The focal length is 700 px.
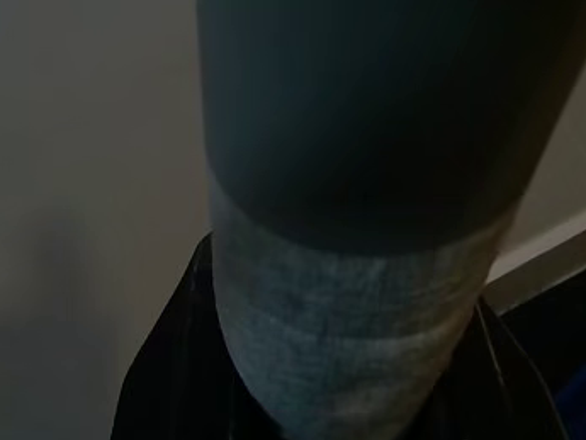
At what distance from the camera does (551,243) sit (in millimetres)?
635

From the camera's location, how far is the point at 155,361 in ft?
0.228

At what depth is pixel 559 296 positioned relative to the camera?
0.703 m

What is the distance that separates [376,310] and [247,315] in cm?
1.2

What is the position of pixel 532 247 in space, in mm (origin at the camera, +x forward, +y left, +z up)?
(626, -213, -24)

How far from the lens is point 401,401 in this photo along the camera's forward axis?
0.218ft

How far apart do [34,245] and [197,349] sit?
325 mm

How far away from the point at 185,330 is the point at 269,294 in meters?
0.015

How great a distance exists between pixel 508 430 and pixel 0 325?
1.285ft

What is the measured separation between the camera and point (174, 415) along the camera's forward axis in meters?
0.063

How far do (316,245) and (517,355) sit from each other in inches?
1.11

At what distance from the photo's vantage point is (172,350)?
0.070m

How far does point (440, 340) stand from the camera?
63mm

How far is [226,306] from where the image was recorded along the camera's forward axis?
65 millimetres

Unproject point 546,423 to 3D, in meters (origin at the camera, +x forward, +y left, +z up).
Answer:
(0.066, -0.023, -0.019)

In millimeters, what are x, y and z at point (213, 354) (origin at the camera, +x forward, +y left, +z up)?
(69, 8, -13)

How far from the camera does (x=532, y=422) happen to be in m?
0.065
